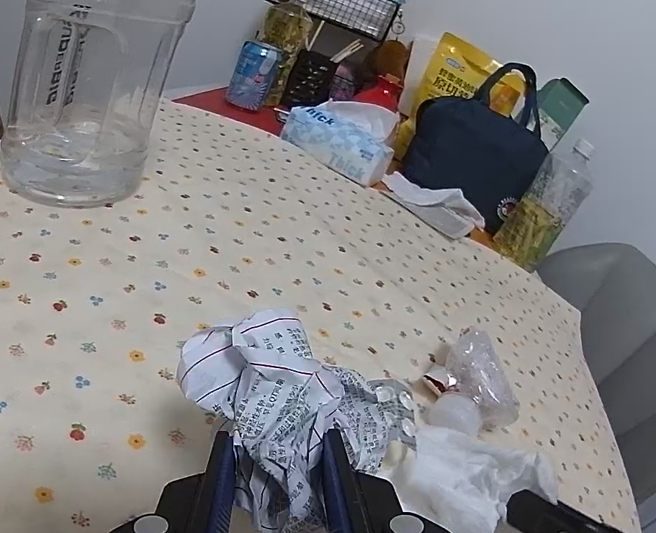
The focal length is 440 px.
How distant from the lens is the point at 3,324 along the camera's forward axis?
175 mm

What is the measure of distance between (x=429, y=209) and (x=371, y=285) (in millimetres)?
316

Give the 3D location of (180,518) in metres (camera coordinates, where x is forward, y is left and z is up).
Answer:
(0.073, 0.028, -0.049)

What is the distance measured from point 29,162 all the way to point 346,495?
298mm

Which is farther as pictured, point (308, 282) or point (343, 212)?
point (343, 212)

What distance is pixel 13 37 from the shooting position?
0.956 m

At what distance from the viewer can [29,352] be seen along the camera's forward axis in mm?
172

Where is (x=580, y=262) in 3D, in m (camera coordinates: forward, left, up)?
(0.765, -0.492, 0.024)

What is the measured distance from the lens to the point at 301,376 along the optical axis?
119 millimetres

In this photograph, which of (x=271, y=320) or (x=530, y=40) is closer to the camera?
(x=271, y=320)

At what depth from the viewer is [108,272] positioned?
242mm

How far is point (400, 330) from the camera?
335 mm

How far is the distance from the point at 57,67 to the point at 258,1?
2.750 feet

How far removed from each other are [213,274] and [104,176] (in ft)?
0.367

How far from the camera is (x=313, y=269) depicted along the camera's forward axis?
1.147 feet

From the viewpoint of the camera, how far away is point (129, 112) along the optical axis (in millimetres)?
281

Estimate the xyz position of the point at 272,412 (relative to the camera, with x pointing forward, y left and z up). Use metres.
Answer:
(0.112, 0.014, -0.038)

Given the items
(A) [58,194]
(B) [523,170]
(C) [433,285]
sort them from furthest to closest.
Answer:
(B) [523,170]
(C) [433,285]
(A) [58,194]

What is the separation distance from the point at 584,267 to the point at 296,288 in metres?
0.683

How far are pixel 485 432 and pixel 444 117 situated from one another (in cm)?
54.2

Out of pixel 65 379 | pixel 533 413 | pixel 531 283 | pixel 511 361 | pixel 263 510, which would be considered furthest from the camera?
pixel 531 283

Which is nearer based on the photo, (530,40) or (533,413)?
(533,413)

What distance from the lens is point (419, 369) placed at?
0.305m
